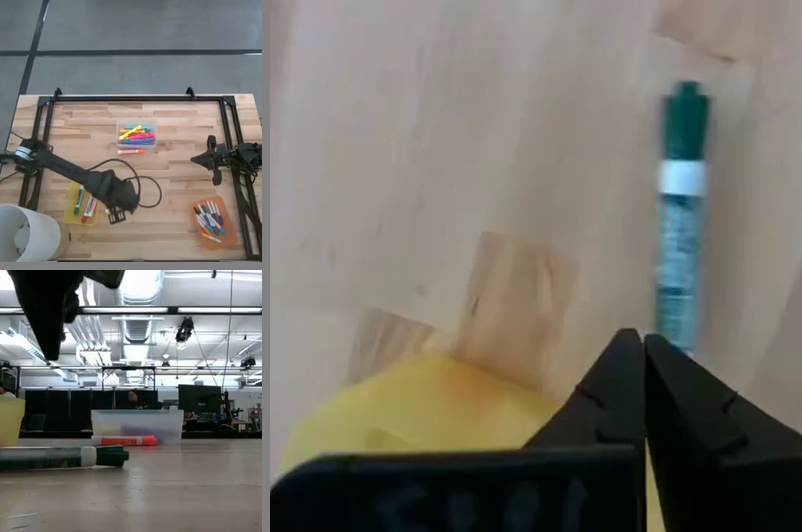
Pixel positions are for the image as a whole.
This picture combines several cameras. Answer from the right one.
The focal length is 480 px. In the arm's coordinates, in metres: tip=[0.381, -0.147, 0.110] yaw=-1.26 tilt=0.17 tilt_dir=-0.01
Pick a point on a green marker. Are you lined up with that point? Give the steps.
Green marker: at (681, 222)
Where the gripper would land: (615, 272)
Error right in the image ≈ 0.024 m
Error up in the image ≈ 0.023 m
Image right, in the arm's axes = (cos(yaw), sin(yaw)) = (cos(-1.26), sin(-1.26)) = (0.306, -0.952)
Image up, in the arm's axes = (-sin(yaw), cos(yaw)) = (0.952, 0.306)
Move = error right × image right + error up × image up = 0.024 × (0.306, -0.952) + 0.023 × (0.952, 0.306) = (0.029, -0.016) m
Target = tip + move = (0.381, -0.147) + (0.029, -0.016) = (0.410, -0.163) m
Distance to move = √(0.029² + (-0.016)²) = 0.033 m
Lined up (within 0.02 m)? 0.033 ≥ 0.02, so no
